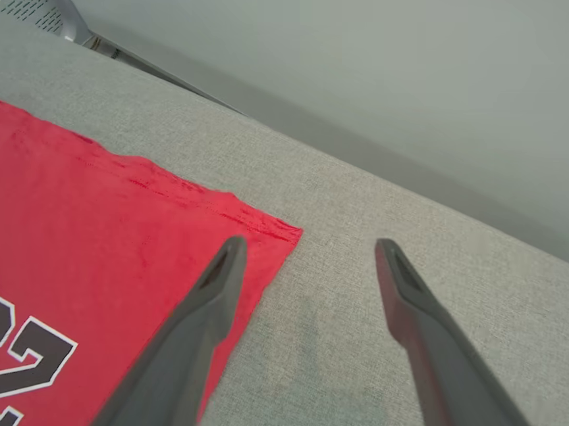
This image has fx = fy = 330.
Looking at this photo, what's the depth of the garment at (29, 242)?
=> Roughly 10.2 inches.
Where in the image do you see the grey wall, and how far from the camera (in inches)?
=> (437, 65), 13.1 inches
